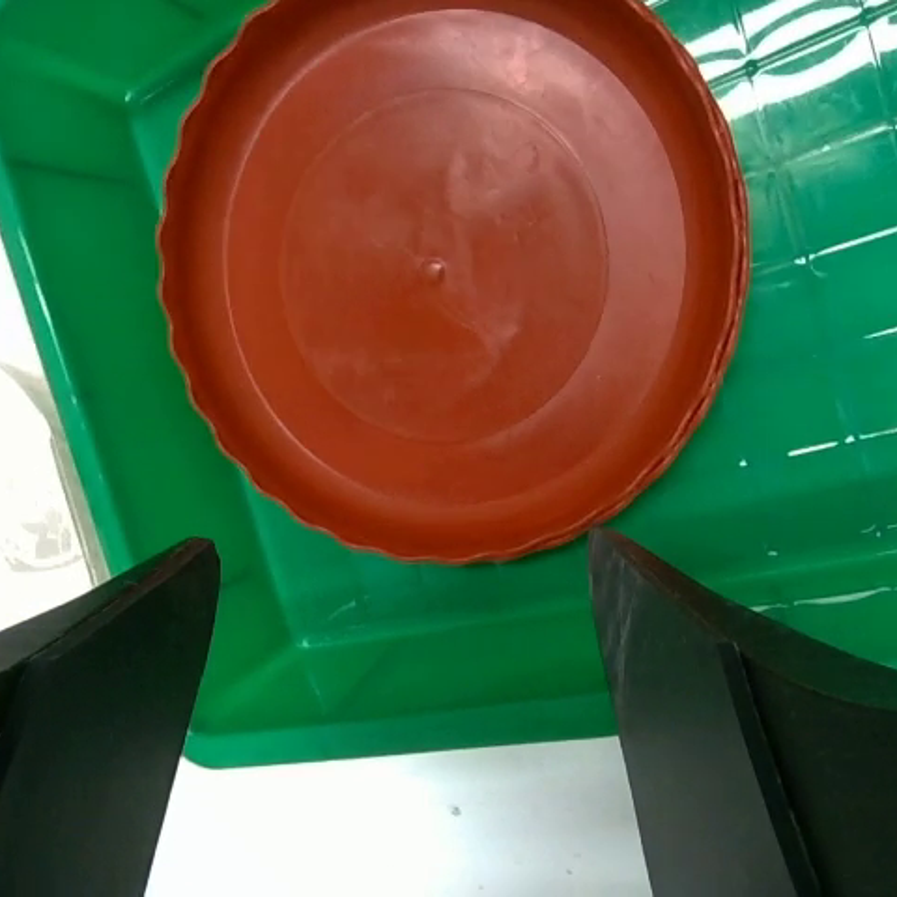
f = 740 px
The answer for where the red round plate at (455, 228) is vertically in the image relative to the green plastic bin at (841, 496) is up.
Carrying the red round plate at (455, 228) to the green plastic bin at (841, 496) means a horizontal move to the right in the frame.
